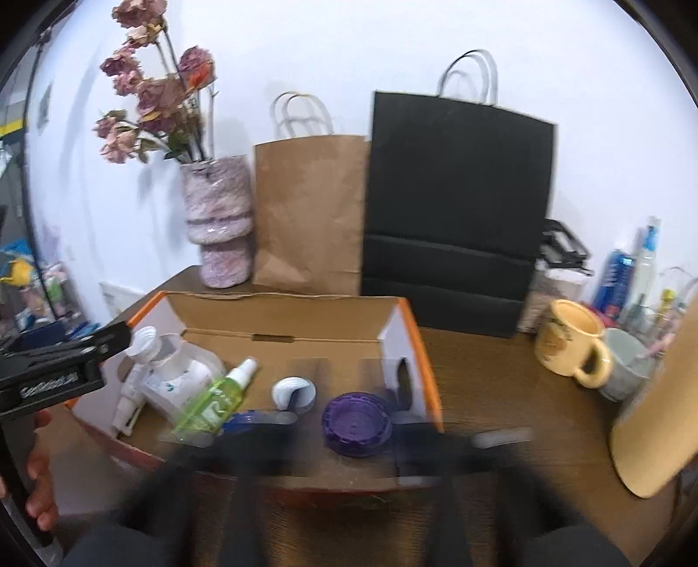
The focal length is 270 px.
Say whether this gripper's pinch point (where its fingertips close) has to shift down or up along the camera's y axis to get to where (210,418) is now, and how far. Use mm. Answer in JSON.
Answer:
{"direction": "down", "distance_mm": 74}

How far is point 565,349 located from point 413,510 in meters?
0.28

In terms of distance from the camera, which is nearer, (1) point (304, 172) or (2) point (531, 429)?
(2) point (531, 429)

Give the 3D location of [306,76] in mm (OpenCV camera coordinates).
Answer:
(-68, -378, 345)

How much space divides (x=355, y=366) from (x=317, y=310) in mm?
81

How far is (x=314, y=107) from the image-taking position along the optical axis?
37.2cm

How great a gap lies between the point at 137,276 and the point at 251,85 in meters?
0.70

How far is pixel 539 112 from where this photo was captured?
0.898ft

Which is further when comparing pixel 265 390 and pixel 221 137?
pixel 221 137

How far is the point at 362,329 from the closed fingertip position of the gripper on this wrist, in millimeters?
211

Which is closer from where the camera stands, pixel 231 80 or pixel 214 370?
pixel 214 370

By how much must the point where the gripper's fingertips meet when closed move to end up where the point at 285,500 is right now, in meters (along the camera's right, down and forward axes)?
(-0.042, 0.104, 0.011)

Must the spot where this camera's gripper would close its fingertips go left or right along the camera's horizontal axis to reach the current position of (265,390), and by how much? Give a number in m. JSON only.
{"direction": "left", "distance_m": 0.088}

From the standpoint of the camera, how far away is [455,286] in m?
0.35

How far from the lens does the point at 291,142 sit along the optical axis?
371mm

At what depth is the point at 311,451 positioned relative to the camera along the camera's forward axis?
0.684 feet

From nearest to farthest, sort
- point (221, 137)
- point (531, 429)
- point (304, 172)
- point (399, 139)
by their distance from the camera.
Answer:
point (531, 429), point (399, 139), point (304, 172), point (221, 137)

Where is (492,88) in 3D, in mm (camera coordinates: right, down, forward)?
(237, -332, 284)

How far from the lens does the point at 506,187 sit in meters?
0.27

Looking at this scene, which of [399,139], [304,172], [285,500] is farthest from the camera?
[304,172]

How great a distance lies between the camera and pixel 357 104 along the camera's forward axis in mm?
356

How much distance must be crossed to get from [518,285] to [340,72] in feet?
1.43

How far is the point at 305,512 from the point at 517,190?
406 millimetres

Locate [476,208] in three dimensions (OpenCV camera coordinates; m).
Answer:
(0.165, -0.110, 0.297)

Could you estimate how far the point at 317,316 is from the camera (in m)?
0.33

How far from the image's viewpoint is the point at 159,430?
200 mm

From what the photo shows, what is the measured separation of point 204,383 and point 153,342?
6.5 centimetres
